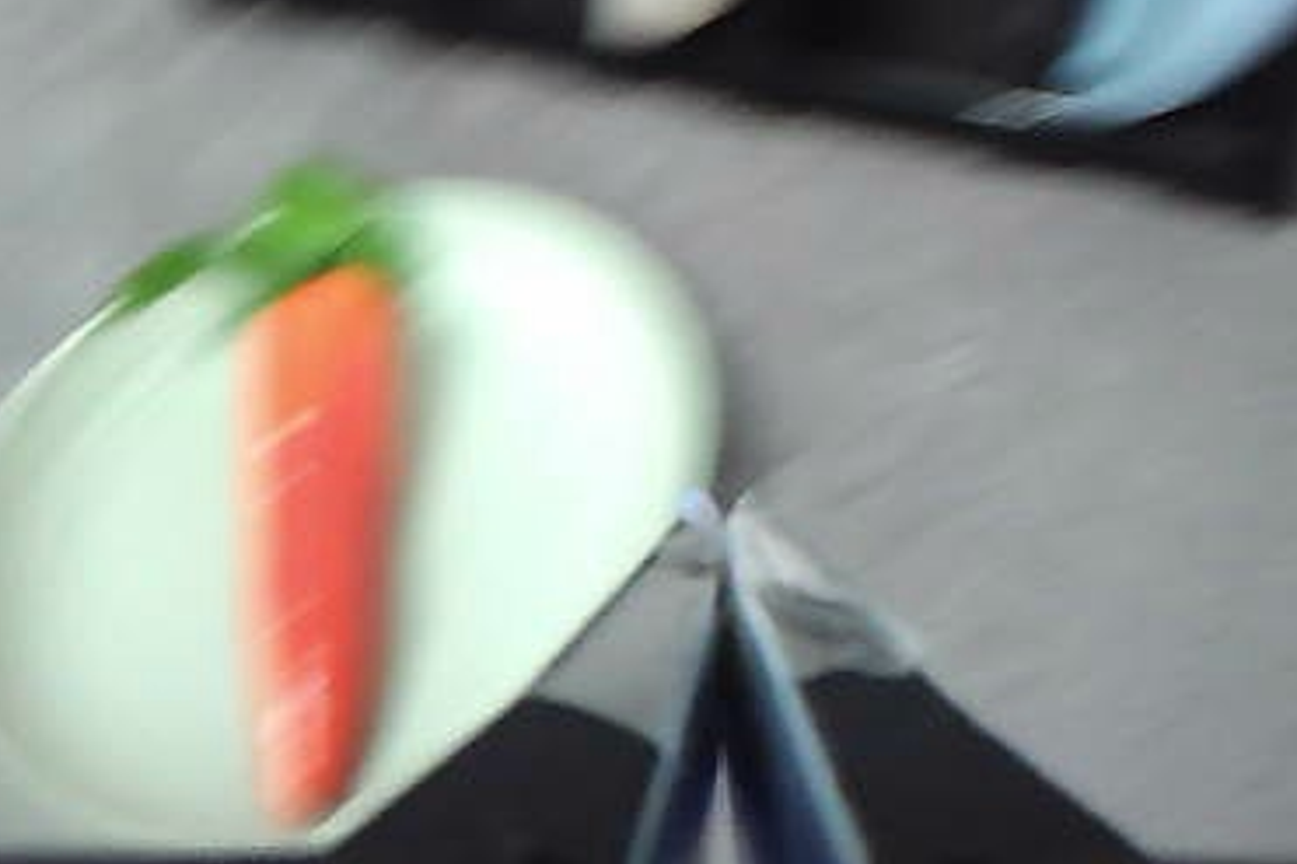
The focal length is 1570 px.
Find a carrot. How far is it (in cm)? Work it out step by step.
Position in the image: (316, 355)
Edges: (316, 274), (316, 816)
Size in the image = 816 - 274 = 542 px
Real size ~ 14.2 cm
Depth = focal length * real size / size in the image = 1570 * 14.2 / 542 = 41.1 cm
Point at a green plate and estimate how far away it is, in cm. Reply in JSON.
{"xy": [64, 655], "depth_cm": 40.8}
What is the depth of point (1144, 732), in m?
0.36
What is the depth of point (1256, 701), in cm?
35.9
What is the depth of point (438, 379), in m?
0.46
